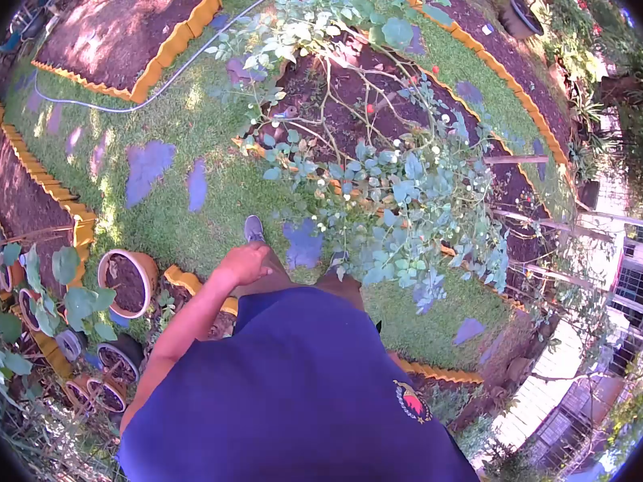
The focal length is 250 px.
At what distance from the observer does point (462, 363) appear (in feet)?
6.262

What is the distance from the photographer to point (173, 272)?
1.220m

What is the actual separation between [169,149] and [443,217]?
146.8 centimetres

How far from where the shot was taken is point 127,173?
115.2cm

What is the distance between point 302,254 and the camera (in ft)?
4.613

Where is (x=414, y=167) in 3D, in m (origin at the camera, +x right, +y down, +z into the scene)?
(0.204, -0.161, 0.499)

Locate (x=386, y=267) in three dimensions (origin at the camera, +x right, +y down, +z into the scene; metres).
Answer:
(0.132, 0.055, 0.491)

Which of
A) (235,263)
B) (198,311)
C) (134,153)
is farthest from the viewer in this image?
(134,153)

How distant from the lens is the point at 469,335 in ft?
6.064

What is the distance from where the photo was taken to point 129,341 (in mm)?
1338

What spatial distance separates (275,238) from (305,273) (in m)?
0.276

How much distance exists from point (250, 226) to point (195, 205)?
362mm

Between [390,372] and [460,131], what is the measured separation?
93.4 centimetres

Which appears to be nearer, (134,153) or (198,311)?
(198,311)

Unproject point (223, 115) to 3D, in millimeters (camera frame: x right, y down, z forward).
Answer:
(-586, -748, 1251)

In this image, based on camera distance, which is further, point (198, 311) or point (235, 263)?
point (235, 263)

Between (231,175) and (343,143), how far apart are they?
65.8 centimetres

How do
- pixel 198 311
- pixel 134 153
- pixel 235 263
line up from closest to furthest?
pixel 198 311 < pixel 235 263 < pixel 134 153

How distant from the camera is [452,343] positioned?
184.1 cm

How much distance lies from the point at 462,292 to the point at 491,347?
1.059m

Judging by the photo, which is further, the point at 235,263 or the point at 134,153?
the point at 134,153

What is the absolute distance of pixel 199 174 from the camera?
1.256 meters

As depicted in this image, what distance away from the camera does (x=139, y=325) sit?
4.320 feet
